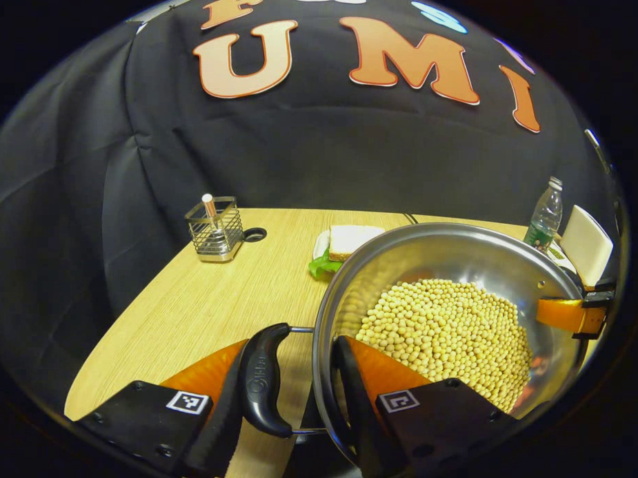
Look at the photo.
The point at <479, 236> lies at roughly 19.8 cm from the camera.
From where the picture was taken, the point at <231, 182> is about 58.0 cm away.
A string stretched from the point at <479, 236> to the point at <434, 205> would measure 41.5 cm.
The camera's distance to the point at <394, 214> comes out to 60.2 cm.
